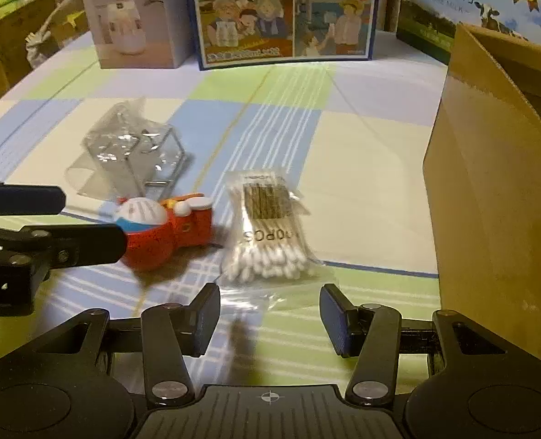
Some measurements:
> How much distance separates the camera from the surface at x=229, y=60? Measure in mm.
390 mm
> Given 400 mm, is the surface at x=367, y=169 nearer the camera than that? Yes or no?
yes
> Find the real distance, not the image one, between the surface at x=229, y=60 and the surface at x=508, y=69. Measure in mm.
316 mm
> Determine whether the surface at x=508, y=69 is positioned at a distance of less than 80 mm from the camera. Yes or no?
no
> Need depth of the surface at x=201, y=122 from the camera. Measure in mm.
322 mm
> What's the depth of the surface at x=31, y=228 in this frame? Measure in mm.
117 mm
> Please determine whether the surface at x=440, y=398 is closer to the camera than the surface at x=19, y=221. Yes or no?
yes
